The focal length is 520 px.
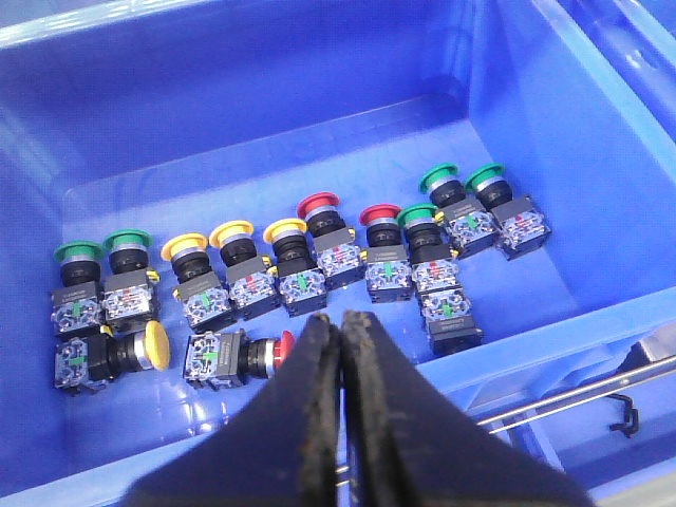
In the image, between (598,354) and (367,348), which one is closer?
(367,348)

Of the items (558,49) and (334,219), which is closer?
(558,49)

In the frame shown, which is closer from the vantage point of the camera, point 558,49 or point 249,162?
point 558,49

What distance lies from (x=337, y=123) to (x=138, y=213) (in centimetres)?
20.9

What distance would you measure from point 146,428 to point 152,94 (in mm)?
262

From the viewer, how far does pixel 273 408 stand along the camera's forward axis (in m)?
0.074

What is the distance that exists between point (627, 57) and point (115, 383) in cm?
43.3

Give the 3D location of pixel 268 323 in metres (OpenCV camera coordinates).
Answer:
(-0.056, 0.075, 0.416)

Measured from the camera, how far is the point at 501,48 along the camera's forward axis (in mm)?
415

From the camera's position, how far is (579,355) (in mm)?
283

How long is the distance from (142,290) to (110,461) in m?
0.121

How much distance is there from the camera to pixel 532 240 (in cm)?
41.3

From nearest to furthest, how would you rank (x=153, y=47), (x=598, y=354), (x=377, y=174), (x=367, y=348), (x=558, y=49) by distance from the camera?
(x=367, y=348) < (x=598, y=354) < (x=558, y=49) < (x=153, y=47) < (x=377, y=174)

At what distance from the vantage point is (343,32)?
436mm

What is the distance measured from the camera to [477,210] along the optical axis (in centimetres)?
42.4

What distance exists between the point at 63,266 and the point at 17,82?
0.469ft

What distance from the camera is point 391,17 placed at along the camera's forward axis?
0.438m

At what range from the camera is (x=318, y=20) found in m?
0.420

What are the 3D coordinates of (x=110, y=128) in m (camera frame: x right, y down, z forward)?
(-0.196, -0.087, 0.449)

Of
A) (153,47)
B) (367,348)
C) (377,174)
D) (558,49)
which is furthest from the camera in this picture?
(377,174)

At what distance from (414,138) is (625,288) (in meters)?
0.236

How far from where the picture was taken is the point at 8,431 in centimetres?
31.4

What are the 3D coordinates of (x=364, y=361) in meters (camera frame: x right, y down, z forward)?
(0.005, 0.023, 0.091)
